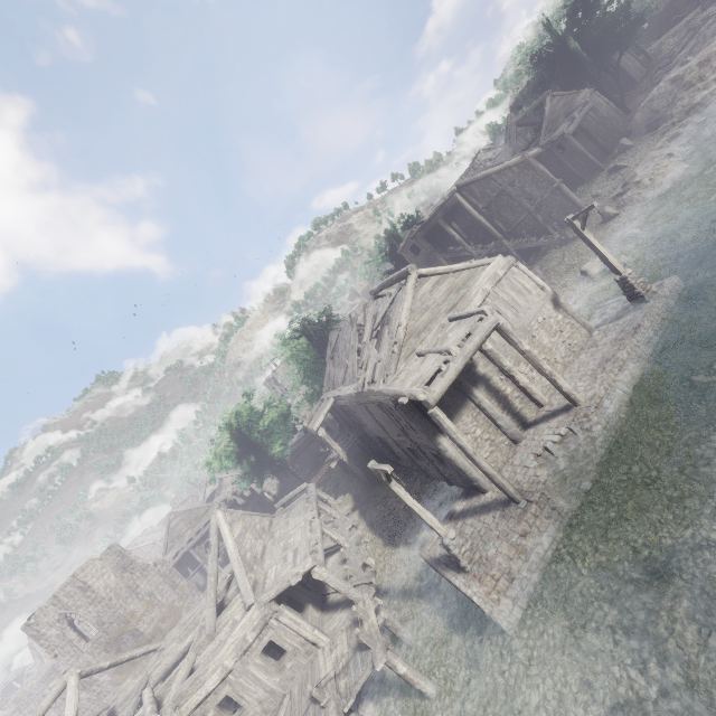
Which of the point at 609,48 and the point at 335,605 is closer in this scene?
the point at 335,605

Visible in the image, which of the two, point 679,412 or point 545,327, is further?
point 545,327

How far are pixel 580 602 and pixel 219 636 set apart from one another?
14244 millimetres

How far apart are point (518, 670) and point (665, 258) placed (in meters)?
19.7

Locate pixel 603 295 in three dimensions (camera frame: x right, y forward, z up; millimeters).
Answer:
(13858, 20203, 3504)

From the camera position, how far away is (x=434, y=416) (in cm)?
1262

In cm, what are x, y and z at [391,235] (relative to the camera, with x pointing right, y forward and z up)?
(370, 4019, 1375)

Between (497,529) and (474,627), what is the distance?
10.7 feet

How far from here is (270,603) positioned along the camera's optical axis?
1347 cm

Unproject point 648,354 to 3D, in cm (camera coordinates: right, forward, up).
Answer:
(1176, 1451, 16)

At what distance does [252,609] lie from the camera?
1337cm

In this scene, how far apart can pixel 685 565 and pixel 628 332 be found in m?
9.66

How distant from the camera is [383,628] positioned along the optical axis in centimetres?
1501

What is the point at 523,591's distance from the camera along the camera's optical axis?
37.3 ft

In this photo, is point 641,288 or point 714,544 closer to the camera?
point 714,544

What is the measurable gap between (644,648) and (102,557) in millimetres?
38155

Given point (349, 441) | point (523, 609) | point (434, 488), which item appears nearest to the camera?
point (523, 609)

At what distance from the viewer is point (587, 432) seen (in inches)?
524

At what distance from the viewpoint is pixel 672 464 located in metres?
10.7

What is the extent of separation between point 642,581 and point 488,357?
8992mm

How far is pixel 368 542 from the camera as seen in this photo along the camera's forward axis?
20.1 m

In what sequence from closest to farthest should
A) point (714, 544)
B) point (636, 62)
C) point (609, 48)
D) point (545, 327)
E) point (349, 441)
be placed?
point (714, 544)
point (545, 327)
point (349, 441)
point (609, 48)
point (636, 62)

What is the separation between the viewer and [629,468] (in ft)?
38.6
